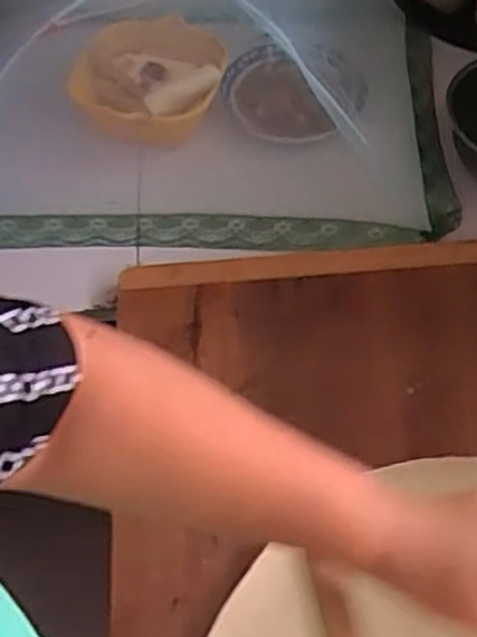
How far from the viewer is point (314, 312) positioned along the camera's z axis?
762 millimetres

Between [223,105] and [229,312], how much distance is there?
300mm

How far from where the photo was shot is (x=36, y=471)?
37.8 centimetres

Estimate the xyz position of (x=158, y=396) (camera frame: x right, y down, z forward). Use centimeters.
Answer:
(-3.8, 3.7, 37.5)

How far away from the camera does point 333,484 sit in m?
0.396

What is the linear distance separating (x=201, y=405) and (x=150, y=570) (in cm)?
29.1

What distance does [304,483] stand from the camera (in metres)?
0.394

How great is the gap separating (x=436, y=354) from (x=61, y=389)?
45.4 centimetres

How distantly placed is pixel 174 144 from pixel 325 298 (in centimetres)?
29.1

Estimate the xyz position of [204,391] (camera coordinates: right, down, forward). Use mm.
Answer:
(-16, 36, 387)

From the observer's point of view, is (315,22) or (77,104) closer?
(77,104)

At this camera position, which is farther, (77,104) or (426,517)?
(77,104)

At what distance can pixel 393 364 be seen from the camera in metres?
0.719

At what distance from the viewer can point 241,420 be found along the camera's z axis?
390 mm

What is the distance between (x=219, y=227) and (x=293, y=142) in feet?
0.512

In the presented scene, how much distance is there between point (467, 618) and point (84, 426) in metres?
0.218

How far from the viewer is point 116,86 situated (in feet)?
3.054

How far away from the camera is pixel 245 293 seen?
77.7cm

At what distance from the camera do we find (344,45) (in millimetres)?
979

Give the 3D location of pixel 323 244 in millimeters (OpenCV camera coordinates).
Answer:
(93, -81, 846)

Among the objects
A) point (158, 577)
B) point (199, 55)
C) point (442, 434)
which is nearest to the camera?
point (158, 577)

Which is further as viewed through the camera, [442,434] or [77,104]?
[77,104]

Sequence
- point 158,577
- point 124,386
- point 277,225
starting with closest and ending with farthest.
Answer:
point 124,386 → point 158,577 → point 277,225
